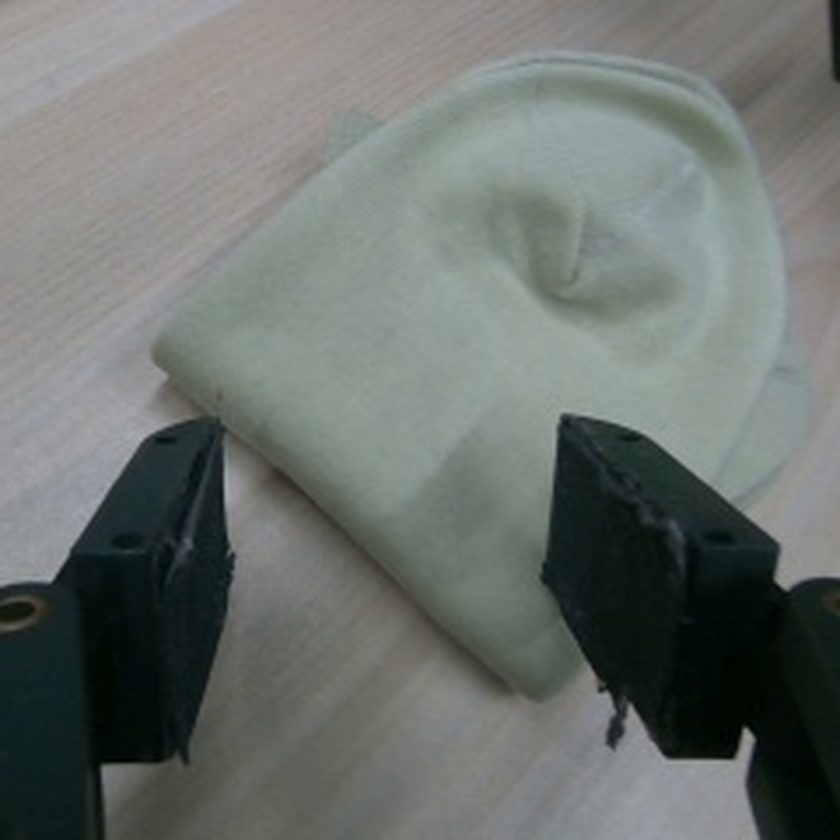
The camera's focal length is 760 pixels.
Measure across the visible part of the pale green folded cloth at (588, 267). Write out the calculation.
True size ≈ 9.6 cm
Opposite edges: (347, 533), (729, 113)
Size in pixels = sqrt((729 - 347)^2 + (533 - 113)^2) = 568 px
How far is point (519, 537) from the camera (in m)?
0.100
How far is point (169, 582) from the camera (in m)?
0.071
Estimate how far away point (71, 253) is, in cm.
13.4
